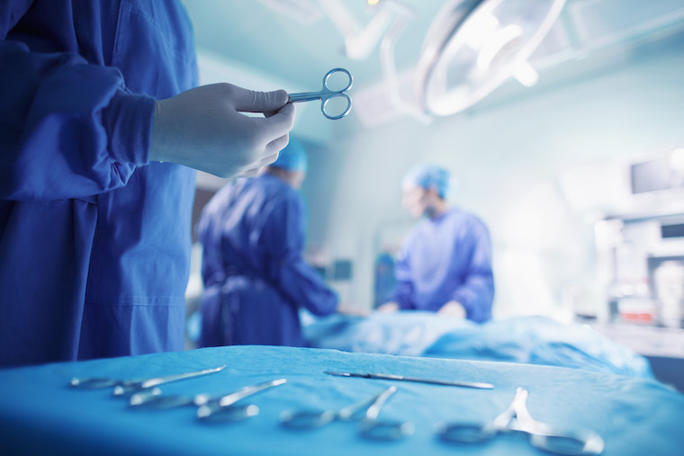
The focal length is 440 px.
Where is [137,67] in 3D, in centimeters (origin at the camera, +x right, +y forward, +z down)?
(-35, 73, -27)

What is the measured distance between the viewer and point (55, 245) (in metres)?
0.64

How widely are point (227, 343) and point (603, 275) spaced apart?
2.20 m

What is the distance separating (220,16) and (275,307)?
233 centimetres

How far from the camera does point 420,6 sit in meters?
2.90

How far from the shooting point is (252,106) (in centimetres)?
68

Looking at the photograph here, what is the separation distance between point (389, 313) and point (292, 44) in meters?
2.38

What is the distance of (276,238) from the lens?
201 centimetres

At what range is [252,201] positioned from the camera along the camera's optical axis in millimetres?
2047

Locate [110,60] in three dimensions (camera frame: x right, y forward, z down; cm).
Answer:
(-38, 72, -28)

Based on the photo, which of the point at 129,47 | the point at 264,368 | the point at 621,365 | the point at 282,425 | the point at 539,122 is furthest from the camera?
the point at 539,122

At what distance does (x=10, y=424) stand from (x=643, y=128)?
11.0 ft

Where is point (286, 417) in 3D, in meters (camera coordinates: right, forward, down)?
(-0.04, 0.33, 0.15)

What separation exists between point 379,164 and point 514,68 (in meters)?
3.09

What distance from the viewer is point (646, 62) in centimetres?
282

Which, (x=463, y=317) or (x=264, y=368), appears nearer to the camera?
(x=264, y=368)

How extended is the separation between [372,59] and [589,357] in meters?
2.91

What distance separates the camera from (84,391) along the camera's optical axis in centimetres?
39

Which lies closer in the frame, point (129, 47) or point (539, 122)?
point (129, 47)

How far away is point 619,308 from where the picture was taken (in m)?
2.49

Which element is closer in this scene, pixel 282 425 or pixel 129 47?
pixel 282 425

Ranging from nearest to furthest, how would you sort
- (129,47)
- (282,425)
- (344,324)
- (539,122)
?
1. (282,425)
2. (129,47)
3. (344,324)
4. (539,122)

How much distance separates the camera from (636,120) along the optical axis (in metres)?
2.81
